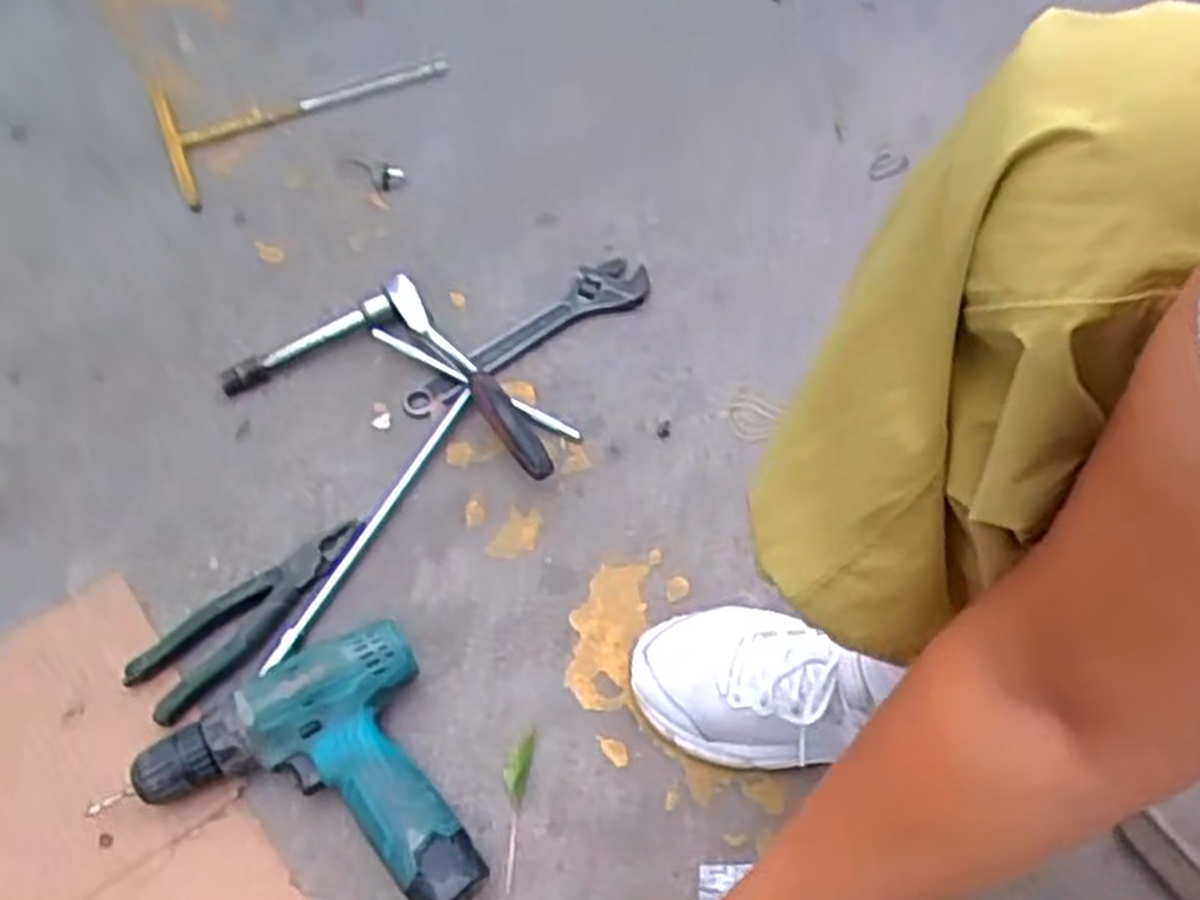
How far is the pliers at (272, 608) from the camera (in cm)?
72.3
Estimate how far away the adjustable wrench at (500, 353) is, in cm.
86.9
